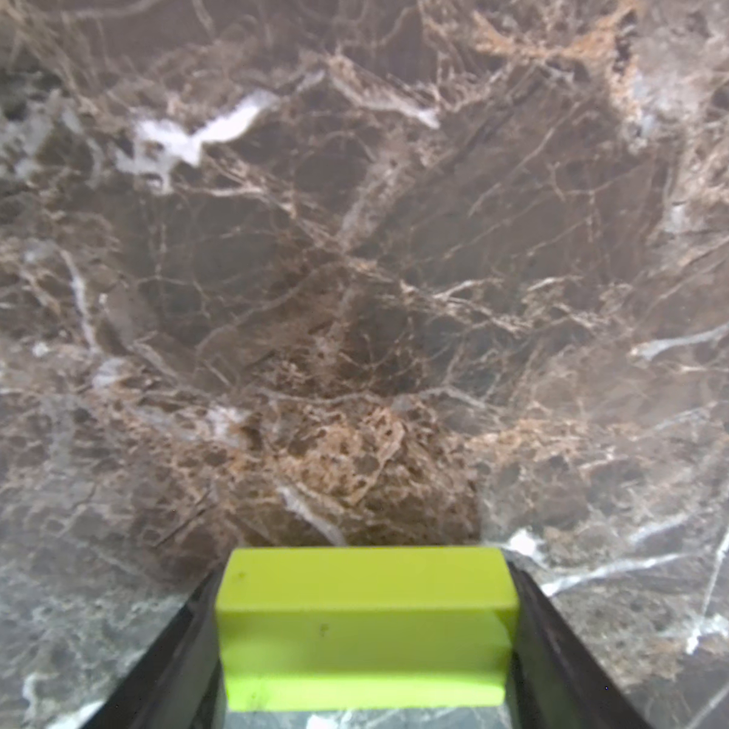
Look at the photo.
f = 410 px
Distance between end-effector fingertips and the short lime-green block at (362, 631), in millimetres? 15 millimeters
